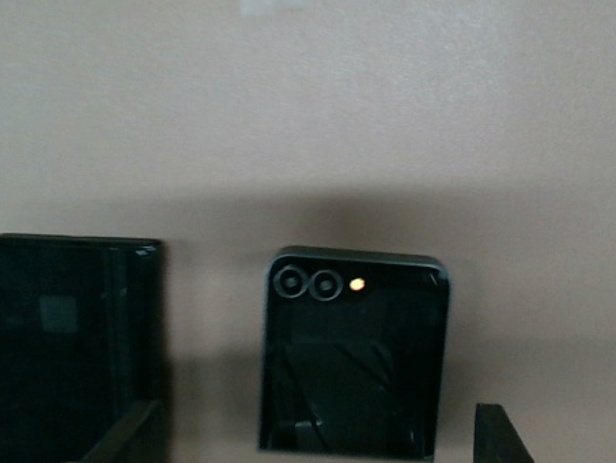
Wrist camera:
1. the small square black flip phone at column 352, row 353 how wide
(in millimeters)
Approximately 69 millimeters.
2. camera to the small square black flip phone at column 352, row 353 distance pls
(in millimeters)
About 202 millimeters.
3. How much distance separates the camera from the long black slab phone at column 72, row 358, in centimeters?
Estimated at 21.0 centimeters.
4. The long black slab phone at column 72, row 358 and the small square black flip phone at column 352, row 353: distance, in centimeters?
11.3 centimeters
